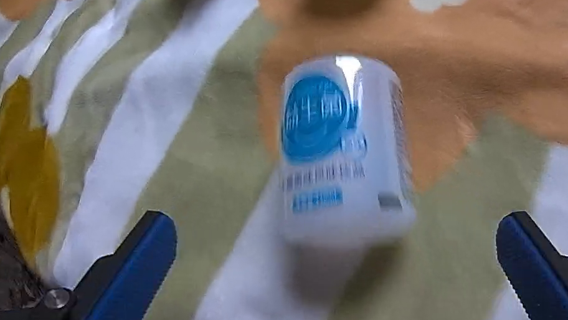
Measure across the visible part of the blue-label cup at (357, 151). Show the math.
Actual span ~ 5.0 cm
Endpoints: (281, 160), (404, 147)
Span in pixels = sqrt((404 - 281)**2 + (160 - 147)**2) = 124 px
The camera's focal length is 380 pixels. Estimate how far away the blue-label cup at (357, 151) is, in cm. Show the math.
Depth = focal length * actual span / span in pixels = 380 * 5.0 / 124 = 15.3 cm
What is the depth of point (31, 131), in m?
0.280
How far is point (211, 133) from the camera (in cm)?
22.3
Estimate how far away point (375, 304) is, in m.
0.159
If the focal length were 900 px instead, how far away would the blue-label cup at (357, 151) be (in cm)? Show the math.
Depth = focal length * actual span / span in pixels = 900 * 5.0 / 124 = 36.3 cm
